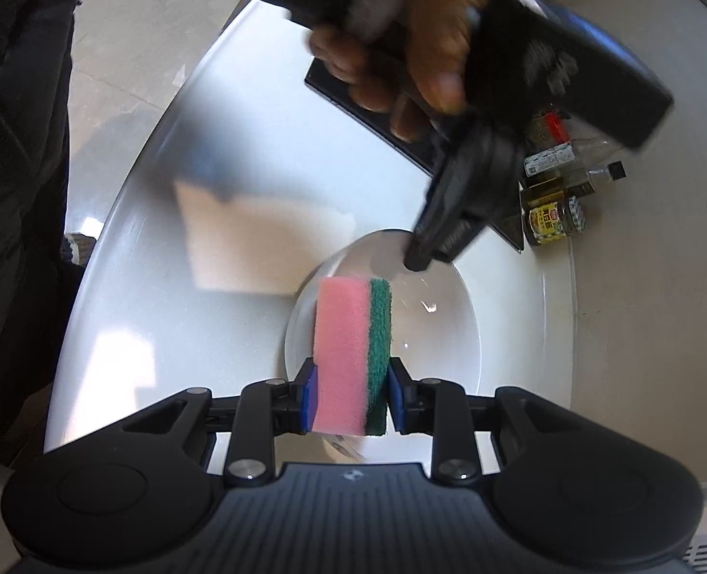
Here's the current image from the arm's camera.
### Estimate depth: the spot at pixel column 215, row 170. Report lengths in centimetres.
24.6 cm

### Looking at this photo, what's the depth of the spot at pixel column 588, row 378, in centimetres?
45.6 cm

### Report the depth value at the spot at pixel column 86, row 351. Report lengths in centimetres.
17.1 cm

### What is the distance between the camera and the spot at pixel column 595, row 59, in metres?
0.088 m

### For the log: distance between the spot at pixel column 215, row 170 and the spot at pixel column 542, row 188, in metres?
0.518 m

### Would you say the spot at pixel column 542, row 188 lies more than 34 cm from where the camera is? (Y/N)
Y

